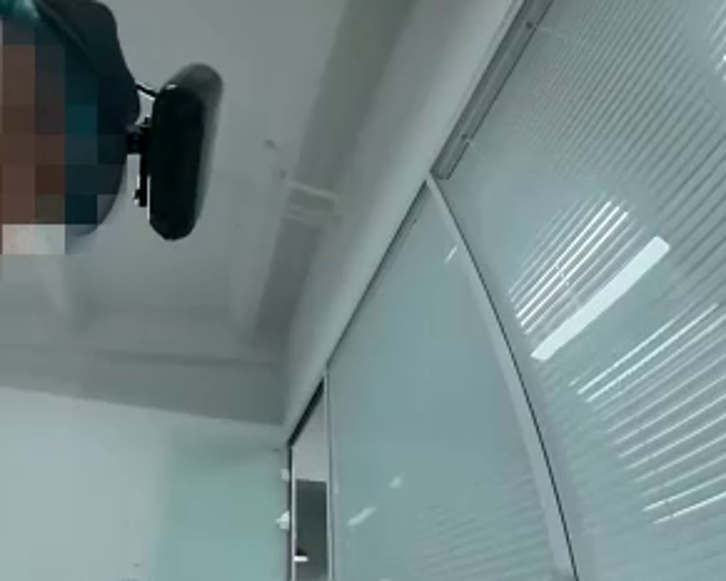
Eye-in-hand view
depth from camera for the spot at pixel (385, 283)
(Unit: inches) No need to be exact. ~57 in
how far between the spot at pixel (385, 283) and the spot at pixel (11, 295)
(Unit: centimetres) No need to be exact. ~293 cm
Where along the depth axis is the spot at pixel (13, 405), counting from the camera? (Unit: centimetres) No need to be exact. ~187 cm
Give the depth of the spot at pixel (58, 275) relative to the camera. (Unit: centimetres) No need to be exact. ~222 cm
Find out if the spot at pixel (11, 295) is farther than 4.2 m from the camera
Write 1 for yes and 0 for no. 0
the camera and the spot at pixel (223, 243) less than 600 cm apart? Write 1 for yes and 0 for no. 1
